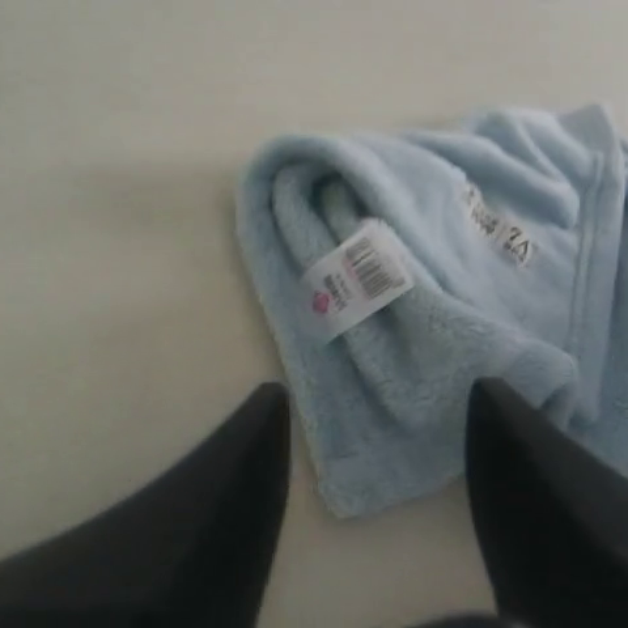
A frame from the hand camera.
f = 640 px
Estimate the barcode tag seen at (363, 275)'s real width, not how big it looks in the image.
4.5 cm.

